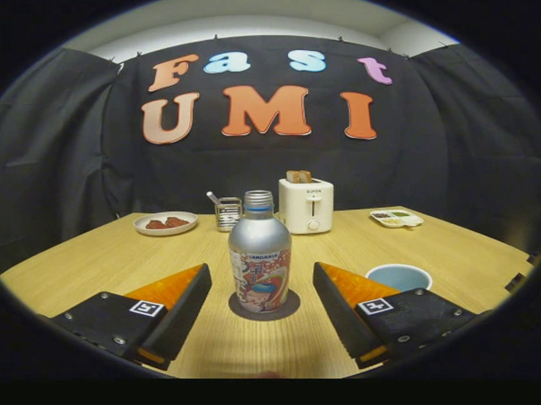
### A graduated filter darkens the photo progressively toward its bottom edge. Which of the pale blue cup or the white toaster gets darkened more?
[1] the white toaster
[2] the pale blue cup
2

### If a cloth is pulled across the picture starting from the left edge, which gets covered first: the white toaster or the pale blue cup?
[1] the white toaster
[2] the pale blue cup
1

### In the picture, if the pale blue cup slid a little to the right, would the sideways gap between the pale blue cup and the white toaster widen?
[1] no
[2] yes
2

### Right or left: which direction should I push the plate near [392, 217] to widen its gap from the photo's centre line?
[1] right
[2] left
1

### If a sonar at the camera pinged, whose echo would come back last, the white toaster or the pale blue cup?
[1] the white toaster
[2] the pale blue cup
1

